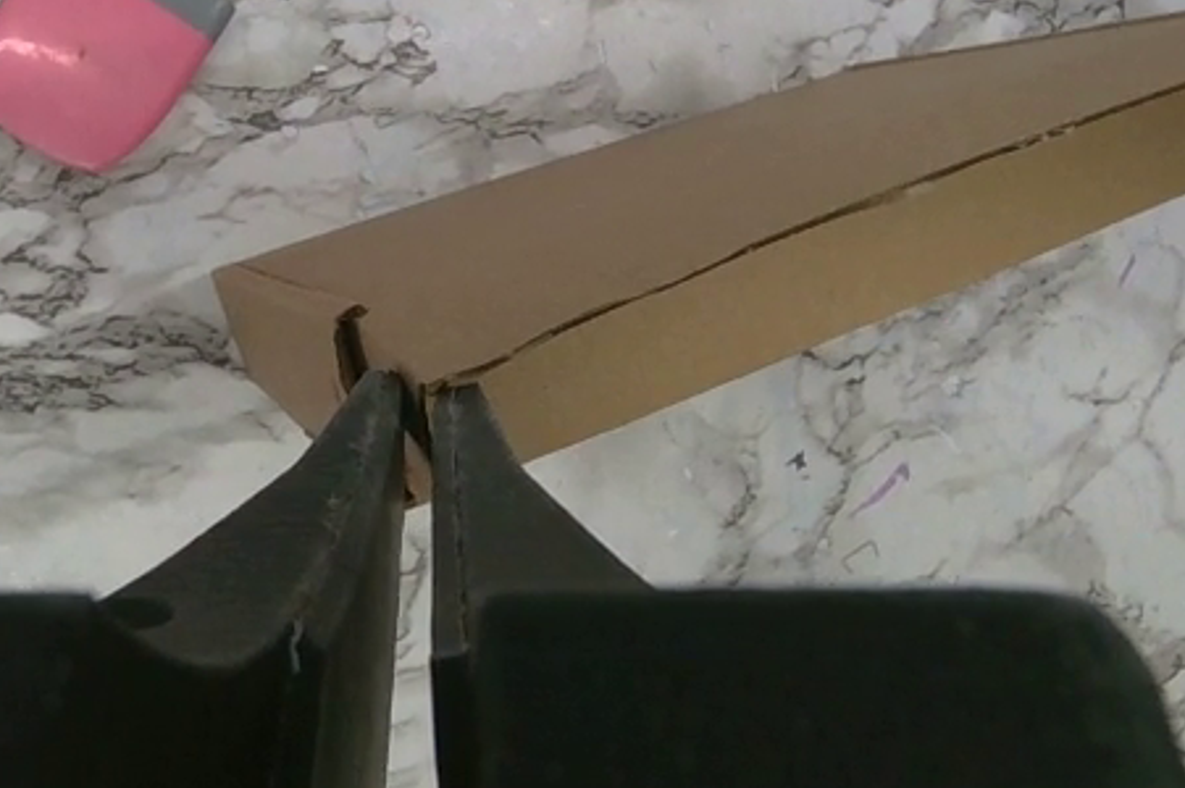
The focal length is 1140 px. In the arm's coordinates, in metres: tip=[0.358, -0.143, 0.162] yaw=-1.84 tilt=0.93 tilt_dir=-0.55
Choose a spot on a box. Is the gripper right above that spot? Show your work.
Box: at (823, 214)
Where the gripper would land: (250, 333)
Error right in the image ≈ 0.071 m
Error up in the image ≈ 0.025 m
Image right, in the arm's axes = (cos(yaw), sin(yaw)) = (cos(-1.84), sin(-1.84)) = (-0.266, -0.964)
Image up, in the arm's axes = (-sin(yaw), cos(yaw)) = (0.964, -0.266)
Move = error right × image right + error up × image up = 0.071 × (-0.266, -0.964) + 0.025 × (0.964, -0.266) = (0.005, -0.075) m
Goal = tip + move = (0.358, -0.143) + (0.005, -0.075) = (0.363, -0.218) m
Length of the move = √(0.005² + (-0.075)²) = 0.075 m
Lined up (within 0.02 m)? 0.075 ≥ 0.02, so no
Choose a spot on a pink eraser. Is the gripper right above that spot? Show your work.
Pink eraser: at (93, 64)
Where the gripper would land: (250, 333)
Error right in the image ≈ -0.036 m
Error up in the image ≈ 0.060 m
Image right, in the arm's axes = (cos(yaw), sin(yaw)) = (cos(-1.84), sin(-1.84)) = (-0.266, -0.964)
Image up, in the arm's axes = (-sin(yaw), cos(yaw)) = (0.964, -0.266)
Move = error right × image right + error up × image up = -0.036 × (-0.266, -0.964) + 0.060 × (0.964, -0.266) = (0.067, 0.019) m
Goal = tip + move = (0.358, -0.143) + (0.067, 0.019) = (0.425, -0.124) m
Length of the move = √(0.067² + 0.019²) = 0.070 m
Lined up (within 0.02 m)? 0.070 ≥ 0.02, so no
